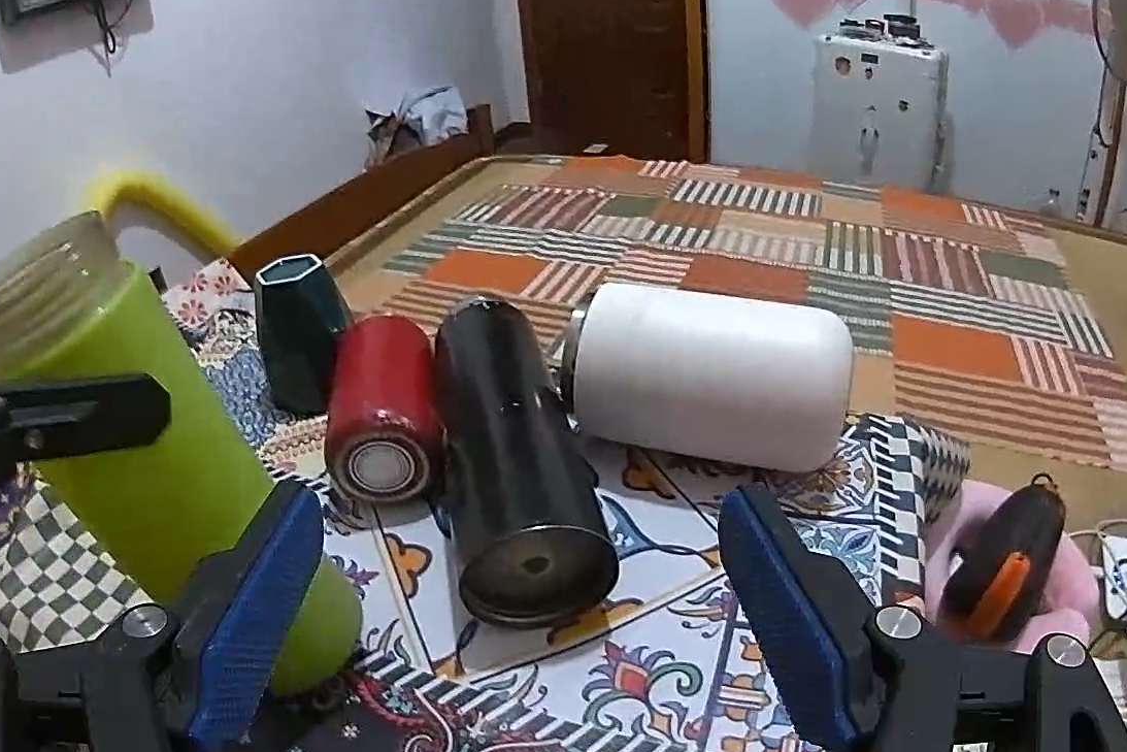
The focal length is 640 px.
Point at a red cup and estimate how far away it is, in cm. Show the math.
Position in the image: (383, 448)
Endpoints: (329, 409), (435, 409)
Span in pixels = 435 - 329 = 106 px
Actual span ~ 5.4 cm
Distance from the camera = focal length * actual span / span in pixels = 640 * 5.4 / 106 = 32.6 cm
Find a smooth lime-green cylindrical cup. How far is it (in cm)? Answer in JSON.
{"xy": [62, 307], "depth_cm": 12.1}
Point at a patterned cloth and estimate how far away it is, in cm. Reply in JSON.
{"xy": [973, 331], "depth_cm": 69.4}
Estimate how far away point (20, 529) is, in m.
0.28
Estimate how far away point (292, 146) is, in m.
1.74
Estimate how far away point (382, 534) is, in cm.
29.9
